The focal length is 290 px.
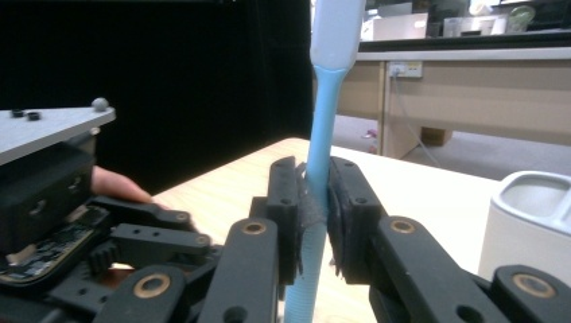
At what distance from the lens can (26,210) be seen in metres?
0.113

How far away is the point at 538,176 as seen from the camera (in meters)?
0.215

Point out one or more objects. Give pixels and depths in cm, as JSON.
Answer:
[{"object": "handle", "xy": [323, 113], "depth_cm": 8.9}]

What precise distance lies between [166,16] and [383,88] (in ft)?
3.693

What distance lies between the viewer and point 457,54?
4.294 feet

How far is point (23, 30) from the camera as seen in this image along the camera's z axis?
34.77 inches

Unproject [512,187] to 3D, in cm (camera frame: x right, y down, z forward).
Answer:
(16.8, 2.0, 21.5)

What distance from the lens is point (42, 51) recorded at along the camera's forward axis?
920 mm

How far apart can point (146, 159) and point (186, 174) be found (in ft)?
0.671

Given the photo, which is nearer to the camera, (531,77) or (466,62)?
(531,77)

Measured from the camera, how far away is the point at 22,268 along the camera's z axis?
11.4 centimetres

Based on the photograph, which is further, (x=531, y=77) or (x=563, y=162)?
(x=563, y=162)

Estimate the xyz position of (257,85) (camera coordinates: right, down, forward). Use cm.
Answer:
(-13.9, -38.5, 148.5)

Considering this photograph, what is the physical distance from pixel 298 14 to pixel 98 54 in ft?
2.620

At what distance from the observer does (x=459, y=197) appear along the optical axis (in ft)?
1.291

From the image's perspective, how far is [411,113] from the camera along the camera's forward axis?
5.218ft

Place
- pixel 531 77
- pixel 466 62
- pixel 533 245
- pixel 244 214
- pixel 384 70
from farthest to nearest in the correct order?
pixel 384 70
pixel 466 62
pixel 531 77
pixel 244 214
pixel 533 245

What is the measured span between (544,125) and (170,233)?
1596 mm
